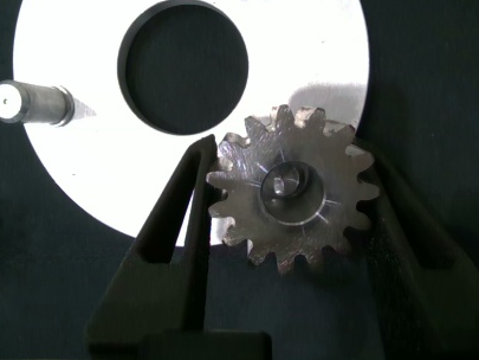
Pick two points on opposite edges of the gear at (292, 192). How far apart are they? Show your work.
Real size: about 3.8 cm
Opposite edges: (276, 108), (306, 260)
Size in the image = sqrt((306 - 276)^2 + (260 - 108)^2) = 155 px
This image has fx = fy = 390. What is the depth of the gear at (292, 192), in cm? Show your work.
Distance from the camera = focal length * real size / size in the image = 390 * 3.8 / 155 = 9.6 cm
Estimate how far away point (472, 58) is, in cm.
14.0
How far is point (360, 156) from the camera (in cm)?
9.4
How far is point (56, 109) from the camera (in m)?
0.140
